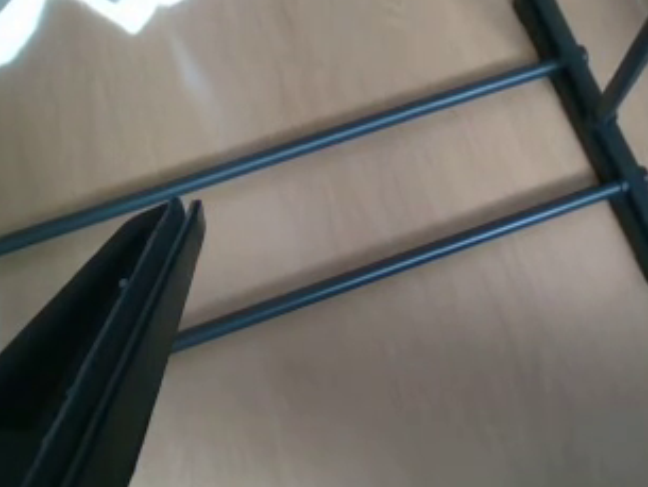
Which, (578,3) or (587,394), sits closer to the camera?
(587,394)

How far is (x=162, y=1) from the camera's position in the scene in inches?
34.90

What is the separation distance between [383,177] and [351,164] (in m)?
0.04

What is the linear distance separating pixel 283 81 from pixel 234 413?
387 mm

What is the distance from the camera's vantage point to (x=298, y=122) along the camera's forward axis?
2.709 ft

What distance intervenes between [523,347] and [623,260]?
5.94 inches

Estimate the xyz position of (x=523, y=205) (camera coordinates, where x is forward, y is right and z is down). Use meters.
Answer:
(0.769, 0.226, -0.044)

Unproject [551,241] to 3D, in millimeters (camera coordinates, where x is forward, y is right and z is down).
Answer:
(753, 253, -3)

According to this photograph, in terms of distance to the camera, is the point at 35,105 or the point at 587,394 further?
the point at 35,105

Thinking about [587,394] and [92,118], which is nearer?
[587,394]

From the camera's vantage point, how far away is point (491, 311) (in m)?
0.74

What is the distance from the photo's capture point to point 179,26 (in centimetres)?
87.7

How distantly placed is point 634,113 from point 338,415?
48.8 centimetres

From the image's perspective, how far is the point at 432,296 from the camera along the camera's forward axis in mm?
747

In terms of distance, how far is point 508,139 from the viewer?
0.79m

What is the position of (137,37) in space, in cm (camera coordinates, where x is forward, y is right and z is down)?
(87.8, -22.4, -25.2)

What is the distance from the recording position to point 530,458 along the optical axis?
687 mm

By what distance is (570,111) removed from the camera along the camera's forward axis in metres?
0.79

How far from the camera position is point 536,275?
74.3cm

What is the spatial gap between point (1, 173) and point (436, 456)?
581mm

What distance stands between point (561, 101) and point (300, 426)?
1.558 ft
